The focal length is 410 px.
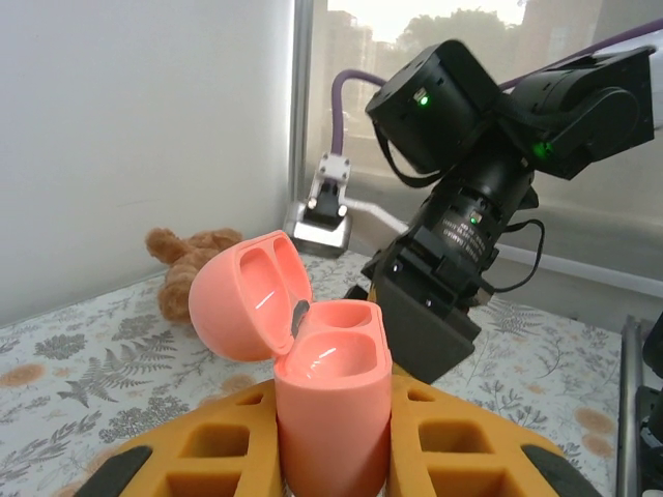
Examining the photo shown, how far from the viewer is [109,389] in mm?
459

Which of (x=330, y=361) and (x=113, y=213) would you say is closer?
(x=330, y=361)

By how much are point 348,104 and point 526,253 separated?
0.511 metres

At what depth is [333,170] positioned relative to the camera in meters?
0.247

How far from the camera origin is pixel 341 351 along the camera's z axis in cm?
7.5

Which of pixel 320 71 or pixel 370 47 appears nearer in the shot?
pixel 370 47

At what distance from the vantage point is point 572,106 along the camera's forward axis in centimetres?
24.7

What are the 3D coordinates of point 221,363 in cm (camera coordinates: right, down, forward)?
(-13.4, 14.6, 51.5)

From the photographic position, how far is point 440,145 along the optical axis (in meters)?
0.254

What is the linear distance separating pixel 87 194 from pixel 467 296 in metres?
0.653

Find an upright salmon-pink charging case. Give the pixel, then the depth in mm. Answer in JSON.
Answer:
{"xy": [334, 383], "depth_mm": 65}

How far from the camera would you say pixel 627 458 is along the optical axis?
1.344 feet

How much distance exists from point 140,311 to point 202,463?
2.055 feet

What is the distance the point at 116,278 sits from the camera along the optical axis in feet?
2.435

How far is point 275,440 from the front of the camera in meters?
0.067

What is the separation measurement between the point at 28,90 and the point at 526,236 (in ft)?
2.855

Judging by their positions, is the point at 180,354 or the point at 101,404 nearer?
the point at 101,404

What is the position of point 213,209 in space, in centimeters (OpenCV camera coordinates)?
(-24.5, -8.5, 88.5)
